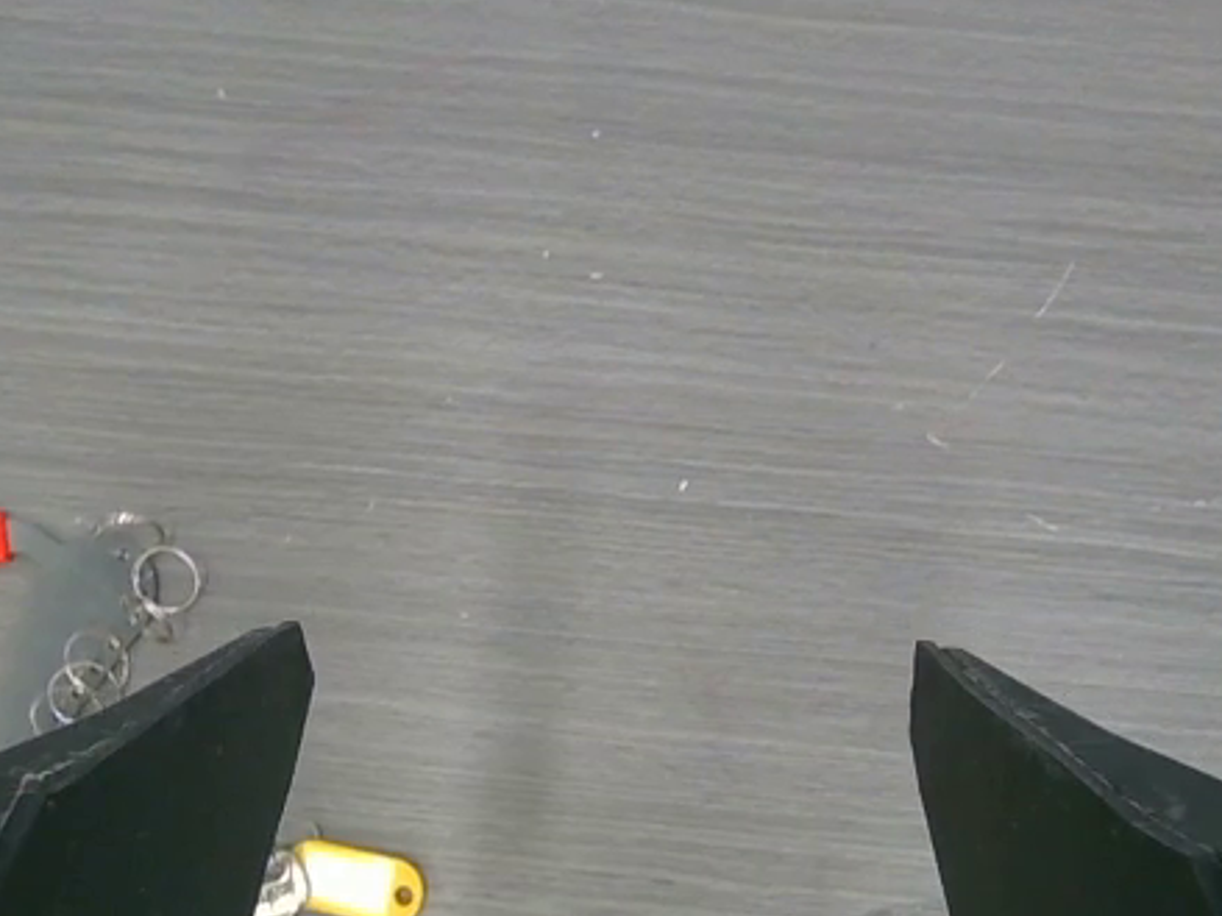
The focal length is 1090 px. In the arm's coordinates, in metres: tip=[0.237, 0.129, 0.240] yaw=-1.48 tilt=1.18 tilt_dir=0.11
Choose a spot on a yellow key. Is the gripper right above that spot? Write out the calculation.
Yellow key: pixel (360, 886)
Going straight down, the gripper lands at: (635, 795)
Offset right in the image ~ -0.089 m
Offset up in the image ~ -0.031 m
Image right, in the arm's axes = (cos(yaw), sin(yaw)) = (cos(-1.48), sin(-1.48)) = (0.091, -0.996)
Image up, in the arm's axes = (-sin(yaw), cos(yaw)) = (0.996, 0.091)
Move = offset right * image right + offset up * image up = -0.089 * (0.091, -0.996) + (-0.031) * (0.996, 0.091) = (-0.039, 0.086) m
Goal = tip + move = (0.237, 0.129) + (-0.039, 0.086) = (0.198, 0.215) m
Distance to move = sqrt((-0.039)**2 + 0.086**2) = 0.094 m
Lined up (within 0.02 m)? 0.094 >= 0.02, so no
